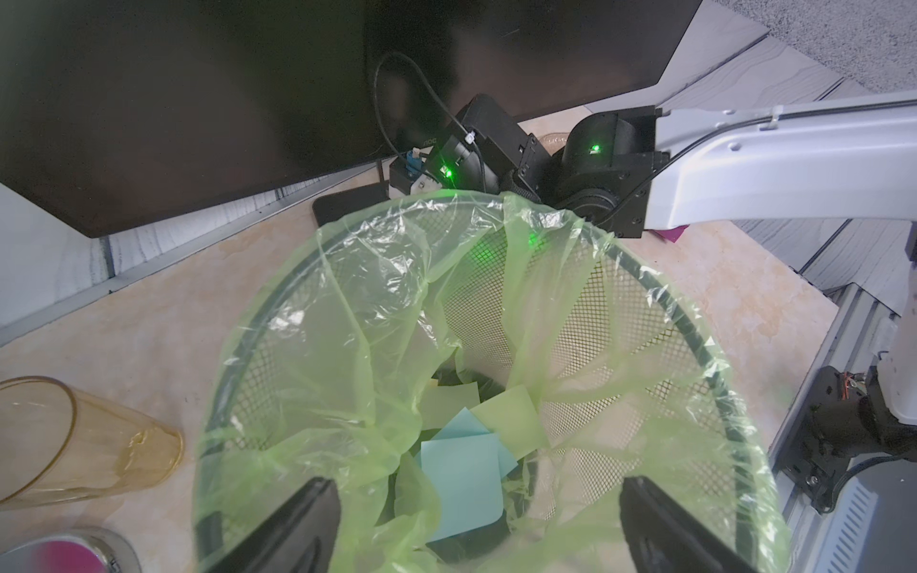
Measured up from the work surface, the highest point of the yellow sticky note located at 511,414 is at 11cm.
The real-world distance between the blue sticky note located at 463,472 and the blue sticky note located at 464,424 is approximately 4cm.
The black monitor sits 20cm from the camera.
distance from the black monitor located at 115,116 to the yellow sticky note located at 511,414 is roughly 35cm
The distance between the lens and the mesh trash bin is 17cm.
